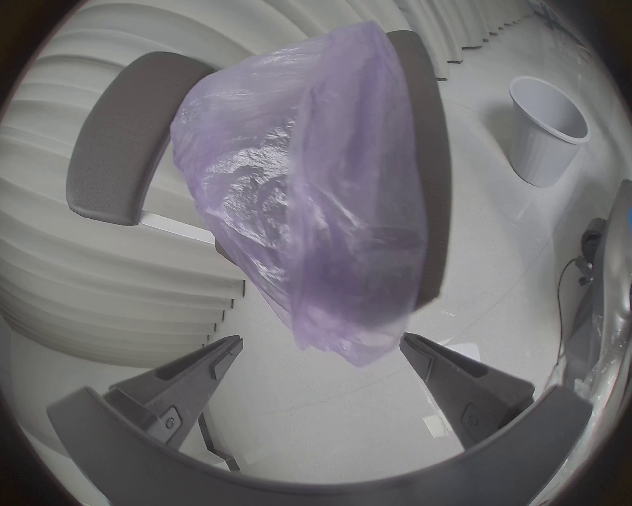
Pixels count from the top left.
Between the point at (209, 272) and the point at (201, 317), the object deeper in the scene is the point at (201, 317).
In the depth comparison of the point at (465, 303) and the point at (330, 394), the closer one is the point at (465, 303).
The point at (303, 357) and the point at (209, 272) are 641 mm apart.
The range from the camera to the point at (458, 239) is 389 mm.
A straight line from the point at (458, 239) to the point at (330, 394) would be 668 mm long.
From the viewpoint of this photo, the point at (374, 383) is 441 mm away.
